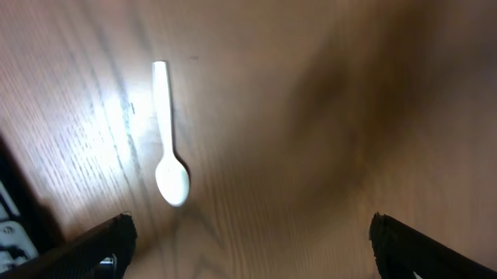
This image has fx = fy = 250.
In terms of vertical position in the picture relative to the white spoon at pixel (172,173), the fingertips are further down.
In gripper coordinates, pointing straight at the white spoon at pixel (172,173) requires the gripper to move down.
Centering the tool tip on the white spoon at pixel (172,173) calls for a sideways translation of 9.2 cm to the left.
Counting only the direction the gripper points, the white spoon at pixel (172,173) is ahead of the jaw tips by 17.7 cm.
